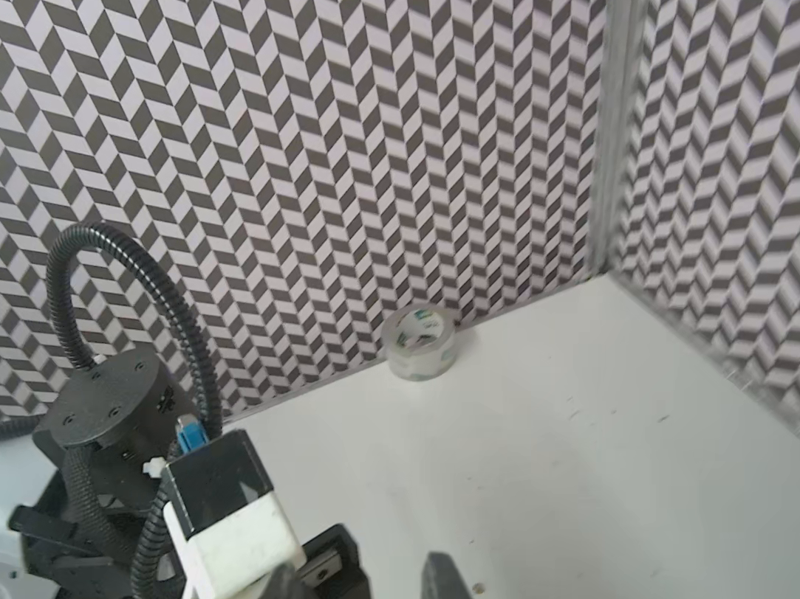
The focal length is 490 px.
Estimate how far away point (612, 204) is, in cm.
73.8
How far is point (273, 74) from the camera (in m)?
0.551
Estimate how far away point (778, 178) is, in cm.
48.8
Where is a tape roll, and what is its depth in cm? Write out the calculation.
Pixel: (420, 329)
Edges: (418, 305), (418, 380)
Size in pixels = 380 - 305 = 75 px
True size: about 10.8 cm
Depth = focal length * true size / size in pixels = 490 * 10.8 / 75 = 70.6 cm
